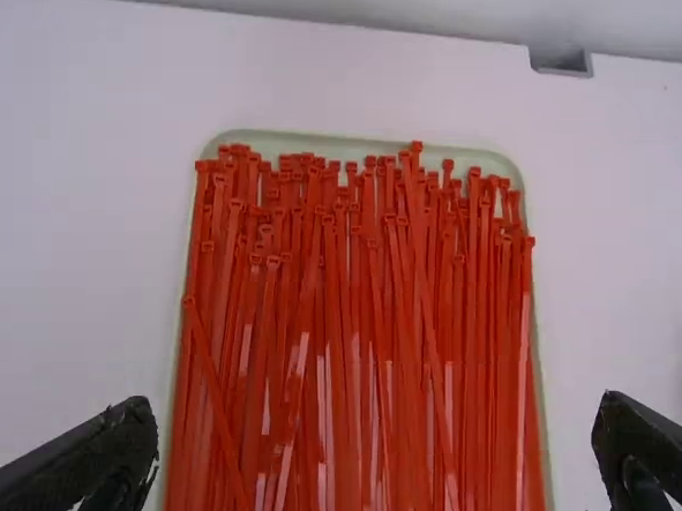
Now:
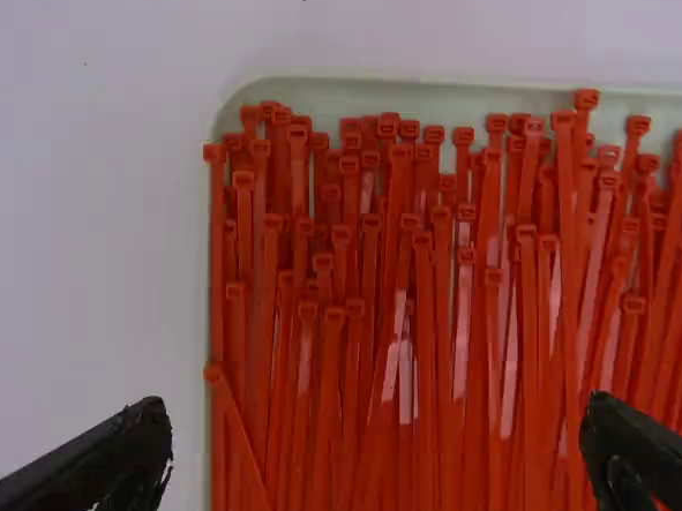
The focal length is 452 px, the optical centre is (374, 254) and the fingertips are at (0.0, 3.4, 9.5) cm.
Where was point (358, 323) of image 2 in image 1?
[288, 265]
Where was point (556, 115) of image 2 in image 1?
[401, 153]
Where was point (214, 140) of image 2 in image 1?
[202, 159]
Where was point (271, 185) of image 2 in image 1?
[235, 187]
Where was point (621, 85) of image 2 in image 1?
[438, 144]
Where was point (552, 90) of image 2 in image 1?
[399, 143]
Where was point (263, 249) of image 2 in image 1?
[229, 221]
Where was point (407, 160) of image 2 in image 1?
[319, 176]
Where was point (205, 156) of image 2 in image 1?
[196, 167]
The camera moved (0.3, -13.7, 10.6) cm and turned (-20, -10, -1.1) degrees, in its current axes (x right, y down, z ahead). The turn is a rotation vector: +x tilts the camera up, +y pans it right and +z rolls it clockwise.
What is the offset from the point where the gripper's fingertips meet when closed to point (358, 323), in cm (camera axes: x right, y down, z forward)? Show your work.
In image 1: (288, 265)
Lens distortion: small
With the camera's turn undone = (288, 265) rotated by (20, 10, 1.1) degrees = (368, 102)
Parallax in y = 102 - 323 = -221 px
Pixels from centre = 102 - 254 = -152 px
Depth = (focal length * move down - pixels from centre * move ahead) / parallax = (452 * (-13.7) - (-152) * 10.6) / (-221) = (-6192.4 - (-1611.2)) / (-221) = -4581.2 / (-221) = 20.7 cm
Right of the camera = (x - centre x) * depth / focal length = (358 - 374) * 20.7 / 452 = -0.7 cm
Down from the camera = (y - centre y) * depth / focal length = (323 - 254) * 20.7 / 452 = 3.2 cm
From the fingertips = (right, down, depth) - fingertips = (-0.7, 3.2, 20.7) - (0.0, 3.4, 9.5) = (-0.7, -0.2, 11.2) cm
Would the fingertips close on that exact spot? no
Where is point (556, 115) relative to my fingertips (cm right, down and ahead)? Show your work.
In image 1: (401, 153)
Lens distortion: small
With the camera's turn undone = (401, 153) rotated by (20, 10, 1.1) degrees = (498, -40)
Parallax in y = -40 - 115 = -155 px
Pixels from centre = -40 - 254 = -294 px
Depth = (focal length * move down - pixels from centre * move ahead) / parallax = (452 * (-13.7) - (-294) * 10.6) / (-155) = (-6192.4 - (-3116.4)) / (-155) = -3076 / (-155) = 19.8 cm
Right of the camera = (x - centre x) * depth / focal length = (556 - 374) * 19.8 / 452 = 8.0 cm
Down from the camera = (y - centre y) * depth / focal length = (115 - 254) * 19.8 / 452 = -6.1 cm
From the fingertips = (right, down, depth) - fingertips = (8.0, -6.1, 19.8) - (0.0, 3.4, 9.5) = (8.0, -9.5, 10.3) cm
Would the fingertips close on that exact spot? no
